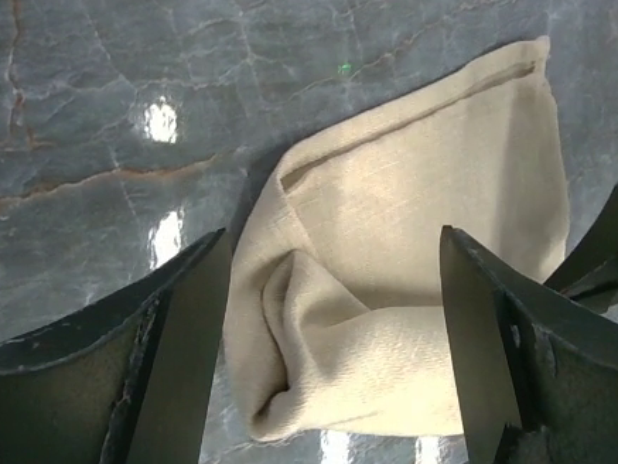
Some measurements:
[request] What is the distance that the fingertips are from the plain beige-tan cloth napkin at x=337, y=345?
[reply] about 6.5 centimeters
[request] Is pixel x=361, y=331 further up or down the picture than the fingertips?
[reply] down
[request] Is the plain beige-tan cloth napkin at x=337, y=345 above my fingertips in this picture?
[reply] no
